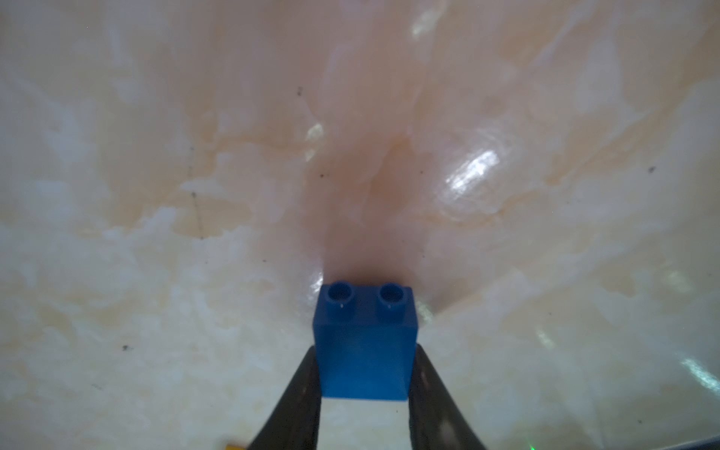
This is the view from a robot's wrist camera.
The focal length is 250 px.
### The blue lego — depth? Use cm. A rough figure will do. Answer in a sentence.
The depth is 8 centimeters.

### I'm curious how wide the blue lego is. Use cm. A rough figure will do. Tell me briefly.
Around 3 centimeters across.

